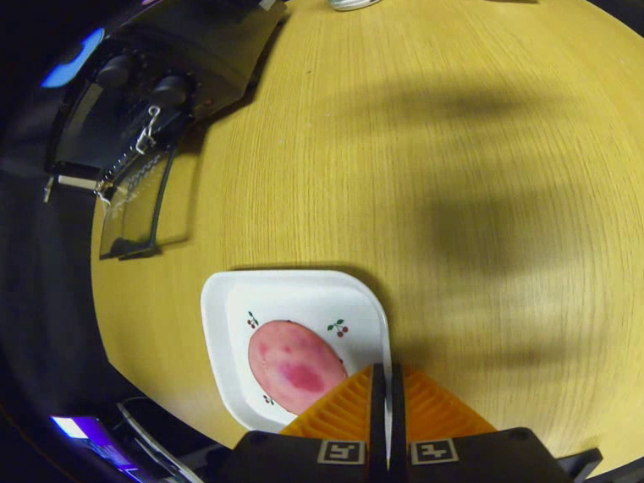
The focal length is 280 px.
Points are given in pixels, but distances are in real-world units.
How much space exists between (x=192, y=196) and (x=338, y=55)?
0.647ft

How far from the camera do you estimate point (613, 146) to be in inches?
2.99

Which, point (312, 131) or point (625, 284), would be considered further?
point (312, 131)

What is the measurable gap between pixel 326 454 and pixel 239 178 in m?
0.215

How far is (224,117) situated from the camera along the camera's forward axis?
0.241m

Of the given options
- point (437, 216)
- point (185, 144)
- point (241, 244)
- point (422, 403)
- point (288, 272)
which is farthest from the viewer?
point (185, 144)

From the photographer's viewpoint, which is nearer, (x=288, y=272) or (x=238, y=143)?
(x=288, y=272)

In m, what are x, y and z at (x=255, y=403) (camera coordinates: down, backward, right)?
(0.155, -0.197, -0.068)

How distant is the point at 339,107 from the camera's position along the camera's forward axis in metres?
0.170

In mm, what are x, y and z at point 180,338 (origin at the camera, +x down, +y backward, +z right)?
(124, -280, -176)

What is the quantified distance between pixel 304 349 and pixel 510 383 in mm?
128

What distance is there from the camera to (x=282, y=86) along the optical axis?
203mm

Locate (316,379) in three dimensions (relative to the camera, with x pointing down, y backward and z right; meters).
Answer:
(0.100, -0.158, -0.008)

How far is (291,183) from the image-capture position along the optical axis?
187 millimetres

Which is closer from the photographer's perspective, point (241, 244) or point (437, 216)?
point (437, 216)

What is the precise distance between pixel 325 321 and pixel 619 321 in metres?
0.174

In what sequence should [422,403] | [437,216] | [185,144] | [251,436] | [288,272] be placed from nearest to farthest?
[251,436]
[422,403]
[437,216]
[288,272]
[185,144]

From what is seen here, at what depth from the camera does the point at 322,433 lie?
0.077m

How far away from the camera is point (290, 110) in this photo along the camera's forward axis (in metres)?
0.194

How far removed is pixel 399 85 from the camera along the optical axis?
0.487 ft

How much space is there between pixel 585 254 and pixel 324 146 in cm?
17.0

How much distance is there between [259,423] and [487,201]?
0.836ft

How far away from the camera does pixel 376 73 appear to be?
158mm
